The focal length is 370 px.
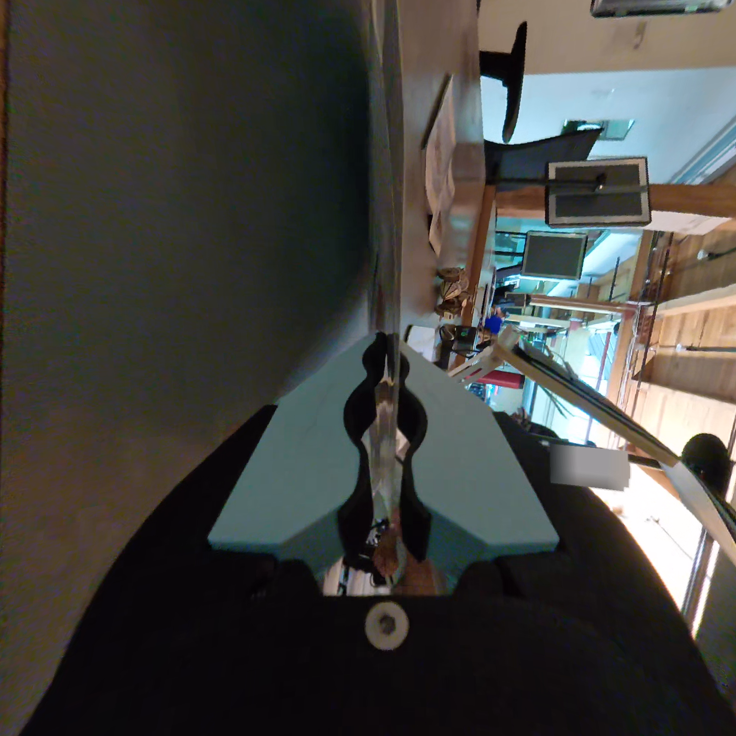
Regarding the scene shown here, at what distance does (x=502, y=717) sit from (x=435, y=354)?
743mm

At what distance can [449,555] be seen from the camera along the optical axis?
69mm

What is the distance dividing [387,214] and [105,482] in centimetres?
13.7

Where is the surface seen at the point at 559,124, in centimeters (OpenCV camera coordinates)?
(240.3, -300.9, 448.4)

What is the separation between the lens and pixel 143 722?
0.141 ft

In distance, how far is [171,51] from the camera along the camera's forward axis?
0.426 feet

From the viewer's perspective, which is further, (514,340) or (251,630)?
(514,340)

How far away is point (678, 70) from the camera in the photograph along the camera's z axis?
11.017 ft

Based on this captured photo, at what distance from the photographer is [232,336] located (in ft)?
0.588

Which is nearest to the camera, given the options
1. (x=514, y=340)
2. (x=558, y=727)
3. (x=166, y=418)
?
(x=558, y=727)

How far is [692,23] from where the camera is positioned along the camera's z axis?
10.734ft

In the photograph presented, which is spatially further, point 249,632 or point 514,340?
point 514,340

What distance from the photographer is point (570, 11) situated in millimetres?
3625

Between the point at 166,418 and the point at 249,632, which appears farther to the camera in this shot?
the point at 166,418

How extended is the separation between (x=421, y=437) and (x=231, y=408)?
122 mm

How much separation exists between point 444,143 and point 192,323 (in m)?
0.511

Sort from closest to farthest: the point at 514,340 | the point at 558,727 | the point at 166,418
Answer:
1. the point at 558,727
2. the point at 166,418
3. the point at 514,340

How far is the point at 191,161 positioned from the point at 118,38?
3.6 cm

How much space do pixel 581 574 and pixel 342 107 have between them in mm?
278

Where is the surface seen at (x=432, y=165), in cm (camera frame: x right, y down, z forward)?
(8.7, -26.1, 48.0)

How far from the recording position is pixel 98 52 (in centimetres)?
11.0

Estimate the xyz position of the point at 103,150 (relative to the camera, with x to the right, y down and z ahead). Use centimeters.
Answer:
(-7.6, -6.3, 11.5)

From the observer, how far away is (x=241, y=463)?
8.2 cm
